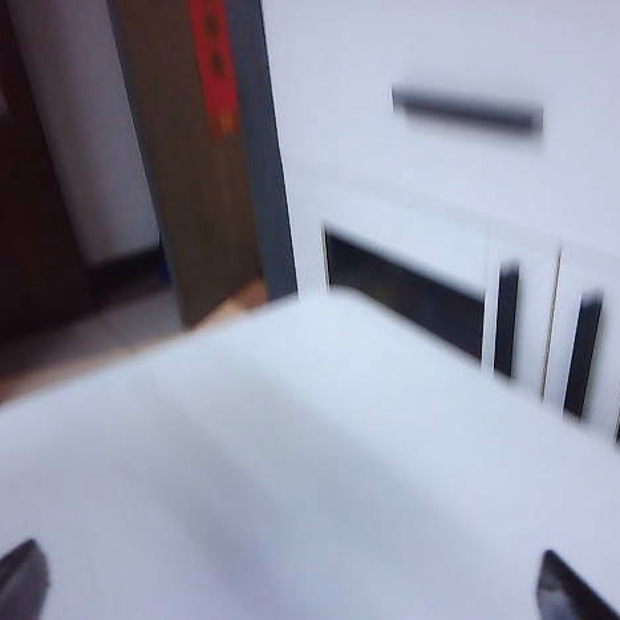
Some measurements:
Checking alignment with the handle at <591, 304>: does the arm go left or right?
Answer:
right
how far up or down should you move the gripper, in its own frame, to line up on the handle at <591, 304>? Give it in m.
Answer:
down: 0.152
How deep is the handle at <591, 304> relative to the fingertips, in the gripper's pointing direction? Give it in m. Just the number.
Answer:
0.341
